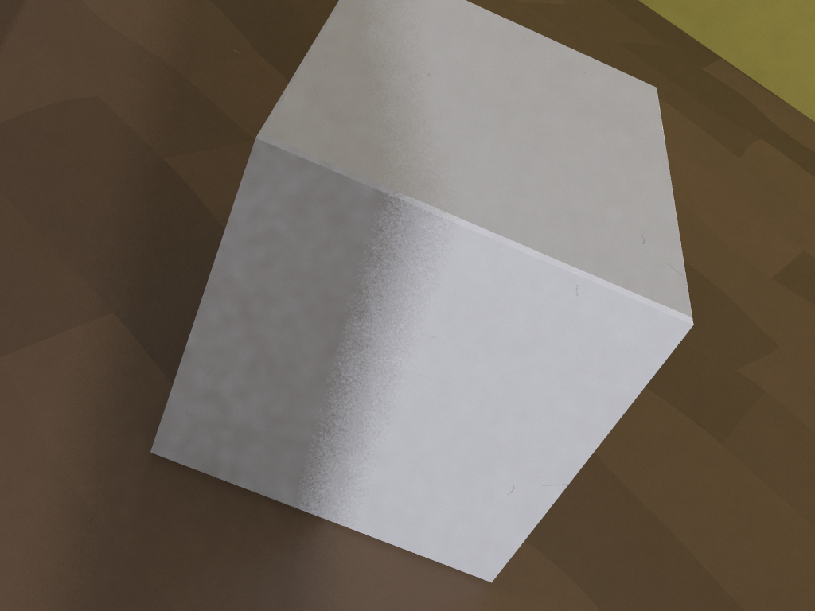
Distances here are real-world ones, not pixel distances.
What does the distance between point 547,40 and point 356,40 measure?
65 mm

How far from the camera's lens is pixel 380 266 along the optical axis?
0.567 feet

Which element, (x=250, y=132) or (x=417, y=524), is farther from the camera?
(x=250, y=132)

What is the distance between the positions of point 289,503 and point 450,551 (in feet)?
0.126

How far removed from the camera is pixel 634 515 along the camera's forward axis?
10.17 inches

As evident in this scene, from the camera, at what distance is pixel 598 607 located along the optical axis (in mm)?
230

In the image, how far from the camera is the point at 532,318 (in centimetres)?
17.5

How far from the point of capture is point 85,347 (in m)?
0.228

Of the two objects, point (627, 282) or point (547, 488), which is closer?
point (627, 282)

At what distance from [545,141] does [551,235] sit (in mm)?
36

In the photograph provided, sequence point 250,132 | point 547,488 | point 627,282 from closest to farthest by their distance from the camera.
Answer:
point 627,282
point 547,488
point 250,132

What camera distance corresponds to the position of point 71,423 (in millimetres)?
211

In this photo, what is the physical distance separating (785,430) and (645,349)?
0.547 ft

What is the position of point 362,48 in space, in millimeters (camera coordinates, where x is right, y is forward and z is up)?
(-9, 201, 54)

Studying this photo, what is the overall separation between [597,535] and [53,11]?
25.5 cm

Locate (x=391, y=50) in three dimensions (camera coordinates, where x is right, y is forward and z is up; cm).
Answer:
(-0.4, 20.5, 5.5)

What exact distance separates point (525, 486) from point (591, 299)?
0.166 feet

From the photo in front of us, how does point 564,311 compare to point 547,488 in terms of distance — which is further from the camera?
point 547,488

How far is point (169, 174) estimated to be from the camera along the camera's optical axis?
291 mm

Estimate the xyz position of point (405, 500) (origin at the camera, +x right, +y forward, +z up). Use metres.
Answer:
(0.000, 0.209, -0.043)

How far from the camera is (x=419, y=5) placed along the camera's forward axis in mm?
230

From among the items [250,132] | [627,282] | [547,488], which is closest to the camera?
[627,282]

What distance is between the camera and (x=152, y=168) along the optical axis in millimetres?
290
